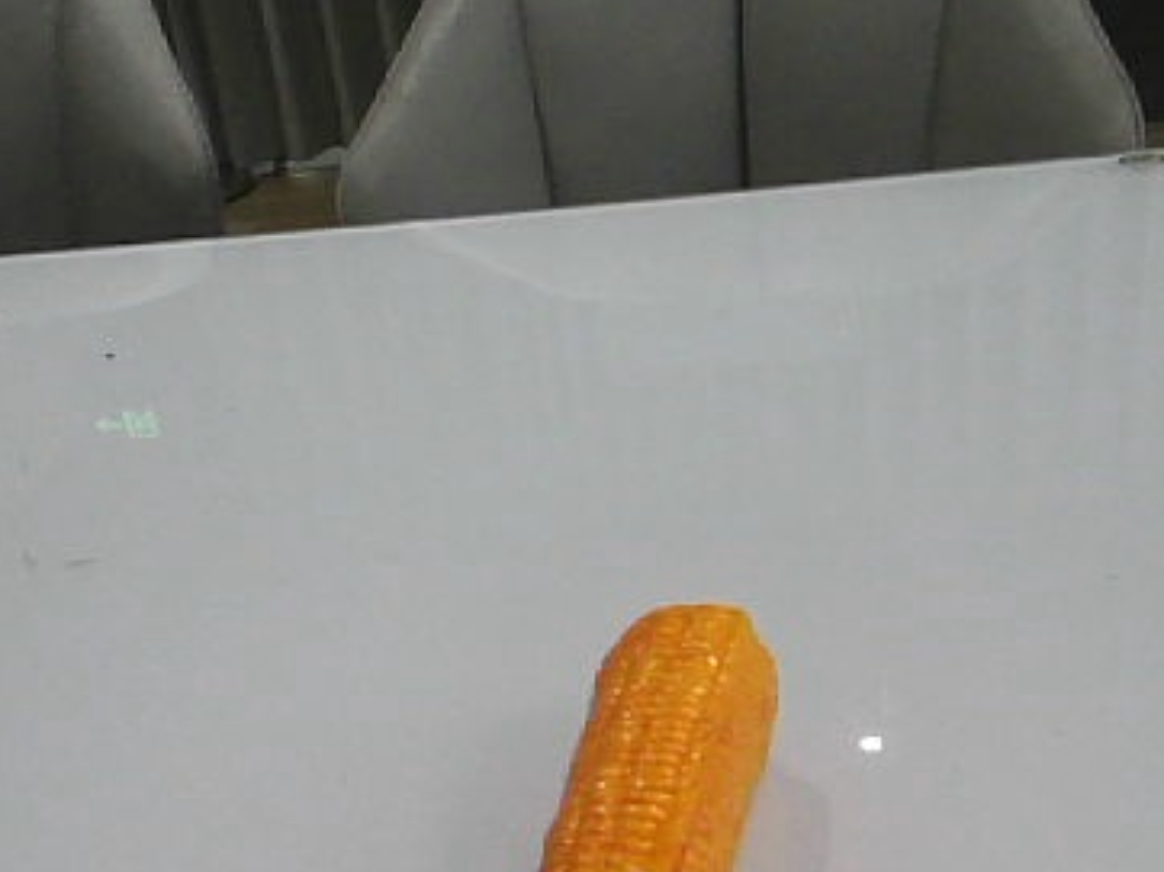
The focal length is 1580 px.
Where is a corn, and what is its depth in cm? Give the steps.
Position in the image: (663, 767)
Endpoints: (566, 784), (744, 840)
Apparent size = √((744 − 566)² + (840 − 784)²) = 187 px
True size ≈ 4.2 cm
Distance from the camera = focal length × true size / apparent size = 1580 × 4.2 / 187 = 35.5 cm
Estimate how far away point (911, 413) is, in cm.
60.6
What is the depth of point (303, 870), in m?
0.40
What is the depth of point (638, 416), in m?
0.63
